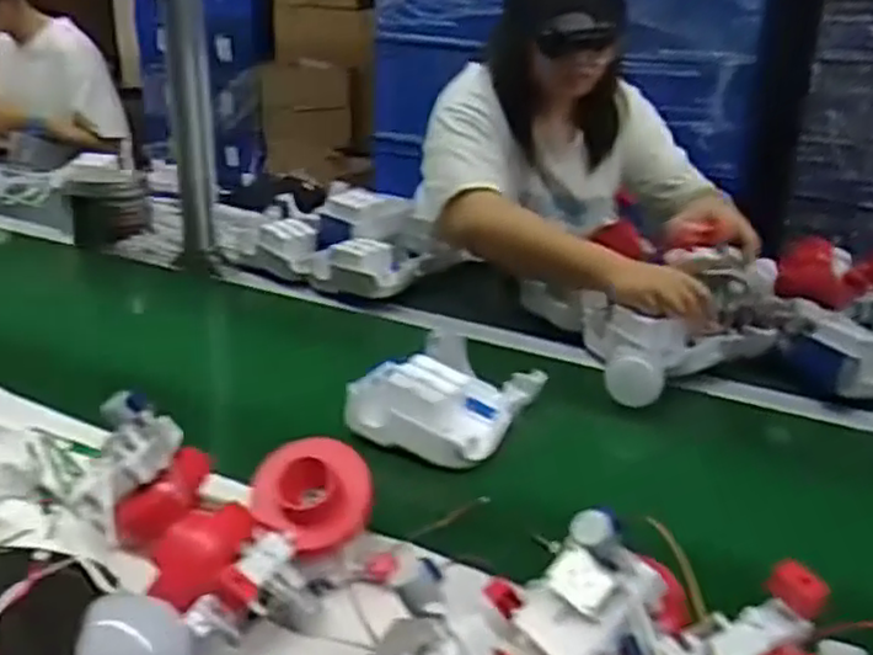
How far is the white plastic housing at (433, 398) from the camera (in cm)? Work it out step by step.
Opposite edges: (351, 381), (497, 449)
True span ≈ 16.3 cm
Span in the image = √((497 - 351)² + (449 - 381)²) = 161 px
Focal length ≈ 830 px
Depth = focal length · true span / span in the image = 830 · 16.3 / 161 = 84.0 cm
